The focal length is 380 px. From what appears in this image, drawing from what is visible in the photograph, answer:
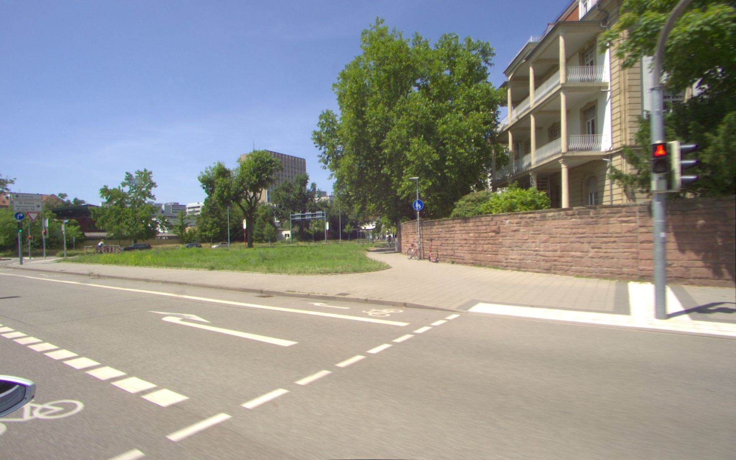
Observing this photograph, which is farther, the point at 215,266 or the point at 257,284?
the point at 215,266

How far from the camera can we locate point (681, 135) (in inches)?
394

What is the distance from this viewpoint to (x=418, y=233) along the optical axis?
22963 millimetres

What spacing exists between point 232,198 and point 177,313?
116ft

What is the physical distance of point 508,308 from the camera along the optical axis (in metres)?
8.36

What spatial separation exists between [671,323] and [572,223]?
6586 mm

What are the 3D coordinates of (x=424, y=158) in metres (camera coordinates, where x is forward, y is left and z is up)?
(24.58, -3.69, 4.94)

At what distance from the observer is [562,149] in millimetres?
24401

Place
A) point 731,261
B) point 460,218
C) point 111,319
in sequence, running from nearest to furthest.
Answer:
1. point 111,319
2. point 731,261
3. point 460,218

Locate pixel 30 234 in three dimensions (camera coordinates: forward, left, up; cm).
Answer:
(5631, 5052, 37)

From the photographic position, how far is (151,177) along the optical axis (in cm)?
7316

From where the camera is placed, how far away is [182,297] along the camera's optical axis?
10941mm

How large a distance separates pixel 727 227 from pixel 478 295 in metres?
6.68

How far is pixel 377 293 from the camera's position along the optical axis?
34.0 ft

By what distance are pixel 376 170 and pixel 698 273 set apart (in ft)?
71.4

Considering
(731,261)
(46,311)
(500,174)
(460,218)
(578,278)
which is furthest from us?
(500,174)

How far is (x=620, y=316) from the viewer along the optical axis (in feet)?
24.2

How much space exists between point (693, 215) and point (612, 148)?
16044 mm

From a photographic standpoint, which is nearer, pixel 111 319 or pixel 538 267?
pixel 111 319

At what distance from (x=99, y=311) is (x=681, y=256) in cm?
1509

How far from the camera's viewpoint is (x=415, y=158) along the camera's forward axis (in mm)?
25066

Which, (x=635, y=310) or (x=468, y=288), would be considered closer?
(x=635, y=310)

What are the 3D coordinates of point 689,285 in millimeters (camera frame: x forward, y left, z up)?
(10342, -8827, -1282)
